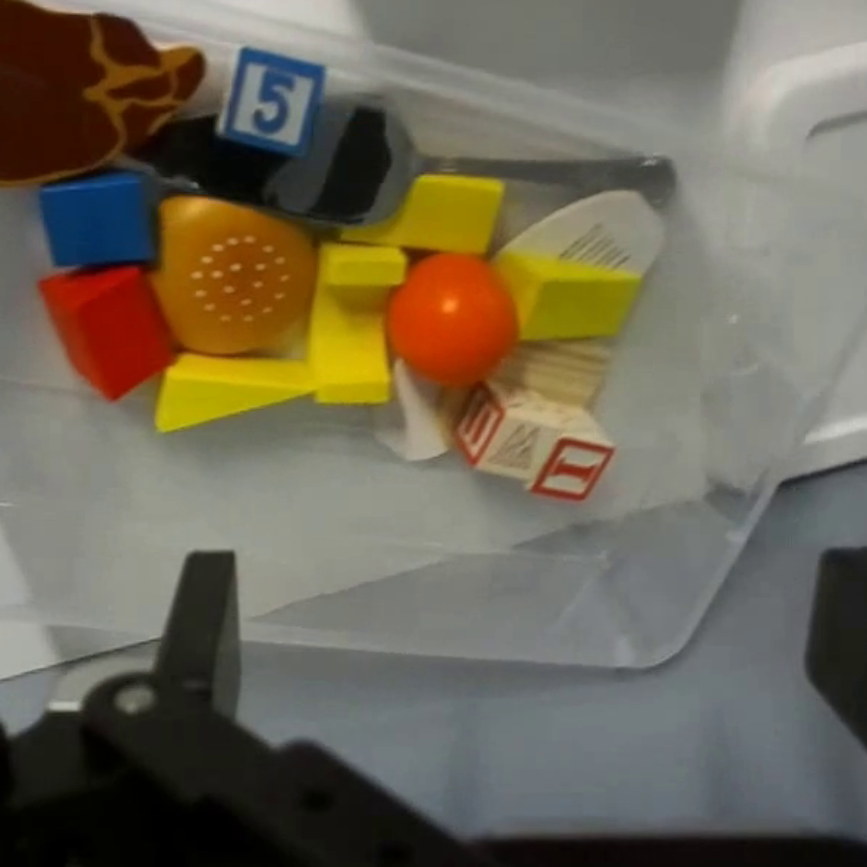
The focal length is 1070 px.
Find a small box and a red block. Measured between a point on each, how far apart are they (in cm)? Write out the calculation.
Small box: pixel (94, 208), depth ≈ 37.8 cm
Red block: pixel (100, 300), depth ≈ 38.6 cm
Difference in the image plane ≈ 3.1 cm
Depth difference = 38.6 - 37.8 = 0.8 cm
Total distance = √(difference in the image plane² + depth difference²) = √(3.1² + 0.8²) = 3.2 cm
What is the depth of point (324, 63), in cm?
39.0
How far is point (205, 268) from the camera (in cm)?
40.0
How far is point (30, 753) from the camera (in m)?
0.114
